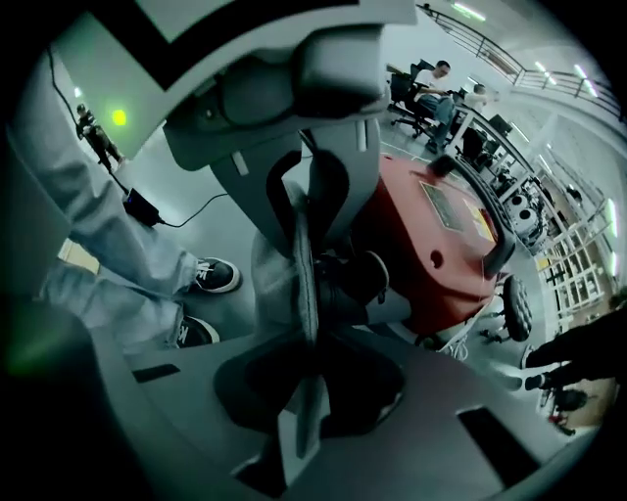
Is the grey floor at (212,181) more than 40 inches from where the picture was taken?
No.
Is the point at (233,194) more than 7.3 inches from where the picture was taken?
No.
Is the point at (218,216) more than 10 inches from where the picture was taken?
Yes.
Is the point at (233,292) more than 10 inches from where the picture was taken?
Yes.
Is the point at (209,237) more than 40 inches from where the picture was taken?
No.
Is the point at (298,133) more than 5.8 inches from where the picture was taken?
No.
